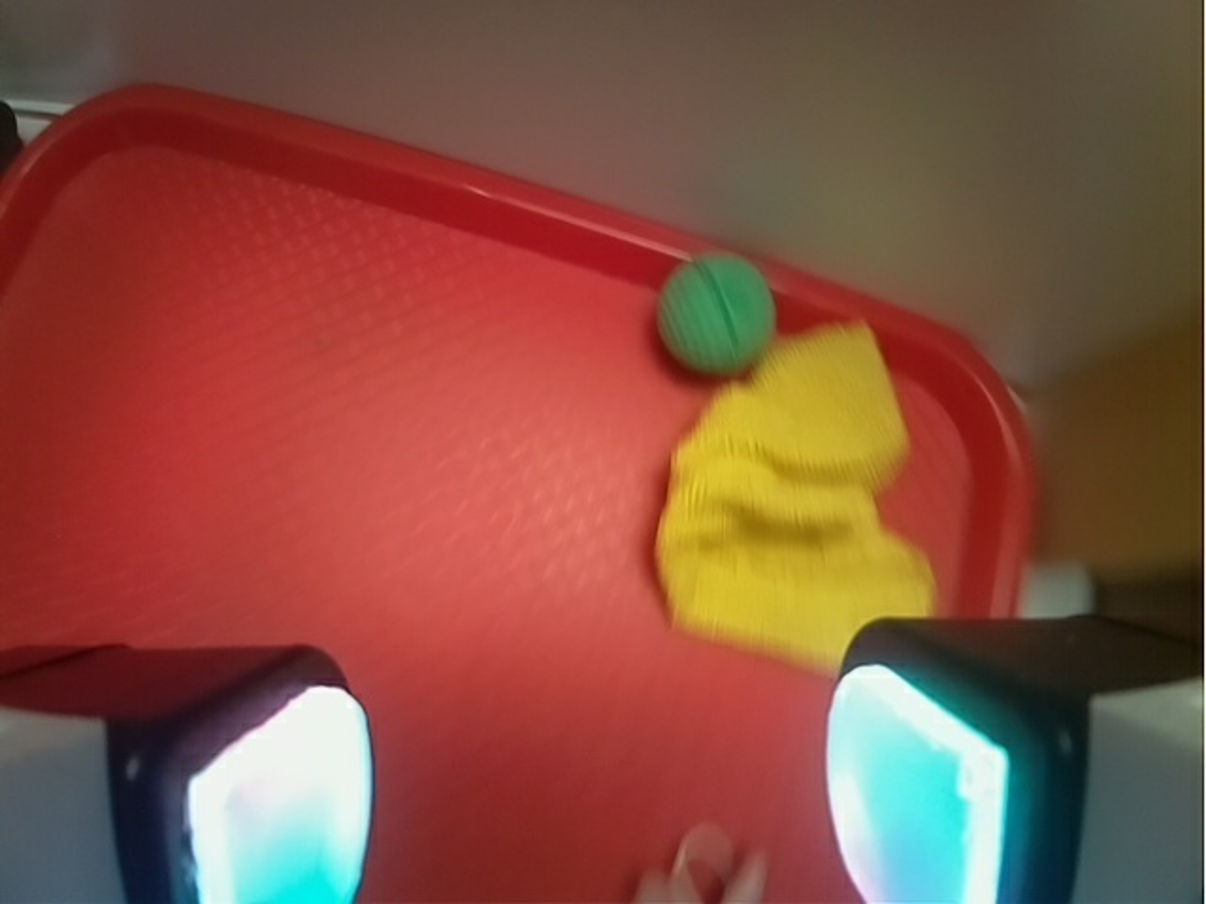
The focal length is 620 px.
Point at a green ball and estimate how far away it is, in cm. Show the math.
Location: (718, 306)
Edges: (658, 314), (773, 314)
Span in the image = 773 − 658 = 115 px
Physical span ≈ 3.8 cm
Distance = focal length × physical span ÷ span in the image = 620 × 3.8 ÷ 115 = 20.5 cm
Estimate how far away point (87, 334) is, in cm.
20.8
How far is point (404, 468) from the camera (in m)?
0.209
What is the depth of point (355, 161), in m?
0.217
